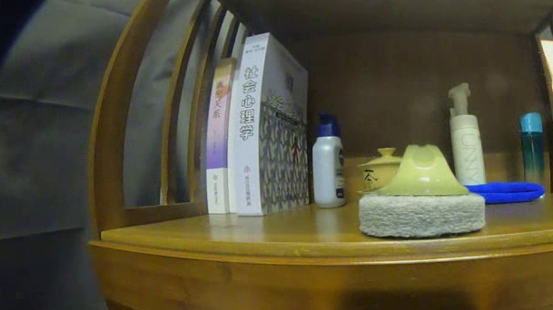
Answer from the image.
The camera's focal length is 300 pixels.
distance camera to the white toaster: white toaster not found
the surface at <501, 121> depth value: 16.3 inches
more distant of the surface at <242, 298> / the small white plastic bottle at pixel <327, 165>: the small white plastic bottle at pixel <327, 165>
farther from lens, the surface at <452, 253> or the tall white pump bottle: the tall white pump bottle
